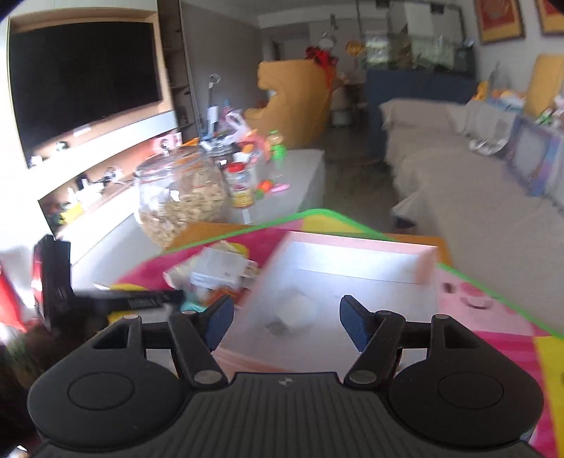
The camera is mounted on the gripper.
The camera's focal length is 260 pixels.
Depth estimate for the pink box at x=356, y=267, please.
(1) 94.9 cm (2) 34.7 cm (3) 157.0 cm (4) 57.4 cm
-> (2) 34.7 cm
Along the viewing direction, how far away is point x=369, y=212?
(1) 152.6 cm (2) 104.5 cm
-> (1) 152.6 cm
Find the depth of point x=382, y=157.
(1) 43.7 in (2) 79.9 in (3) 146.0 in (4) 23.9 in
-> (2) 79.9 in
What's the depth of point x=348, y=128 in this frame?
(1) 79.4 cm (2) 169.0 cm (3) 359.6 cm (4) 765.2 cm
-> (3) 359.6 cm
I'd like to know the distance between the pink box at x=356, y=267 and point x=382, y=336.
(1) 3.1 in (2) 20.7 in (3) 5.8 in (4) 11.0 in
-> (4) 11.0 in
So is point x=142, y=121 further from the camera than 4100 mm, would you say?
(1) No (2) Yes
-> (1) No
